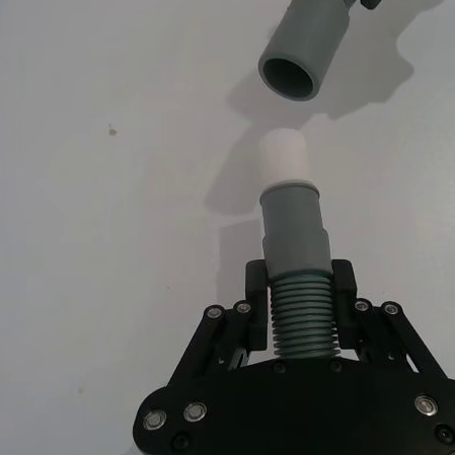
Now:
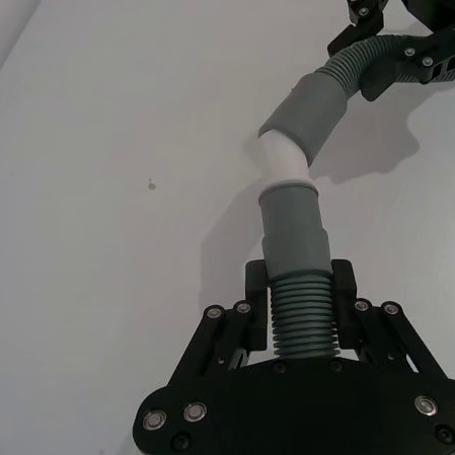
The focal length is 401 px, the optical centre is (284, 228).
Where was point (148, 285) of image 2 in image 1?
[108, 224]
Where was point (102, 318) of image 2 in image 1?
[64, 259]
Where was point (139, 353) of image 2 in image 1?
[102, 289]
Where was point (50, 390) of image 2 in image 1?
[15, 330]
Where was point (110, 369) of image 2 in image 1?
[75, 306]
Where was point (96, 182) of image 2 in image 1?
[50, 127]
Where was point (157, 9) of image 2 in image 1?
out of view
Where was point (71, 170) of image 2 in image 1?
[23, 116]
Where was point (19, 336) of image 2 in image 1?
out of view
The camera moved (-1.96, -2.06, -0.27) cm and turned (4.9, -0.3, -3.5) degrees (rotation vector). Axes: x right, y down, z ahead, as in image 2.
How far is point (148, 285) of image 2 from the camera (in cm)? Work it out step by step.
Match in image 1: (108, 224)
Lens distortion: small
With the camera's turn undone = (108, 224) rotated by (-4.9, 0.3, 3.5) degrees = (110, 248)
Shift in x = 110 - 148 = -38 px
Pixels from centre = 110 - 284 = -174 px
Depth = (focal length · move right - pixels from centre · move ahead) / shift = (401 · (-1.96) - (-174) · (-0.27)) / (-38) = (-785.96 - 46.98) / (-38) = -832.94 / (-38) = 21.9 cm
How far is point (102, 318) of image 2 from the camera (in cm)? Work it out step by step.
Match in image 1: (64, 259)
Lens distortion: small
With the camera's turn undone = (64, 259) rotated by (-4.9, 0.3, 3.5) degrees = (62, 280)
Shift in x = 62 - 102 = -40 px
Pixels from centre = 62 - 284 = -222 px
Depth = (focal length · move right - pixels from centre · move ahead) / shift = (401 · (-1.96) - (-222) · (-0.27)) / (-40) = (-785.96 - 59.94) / (-40) = -845.9 / (-40) = 21.1 cm
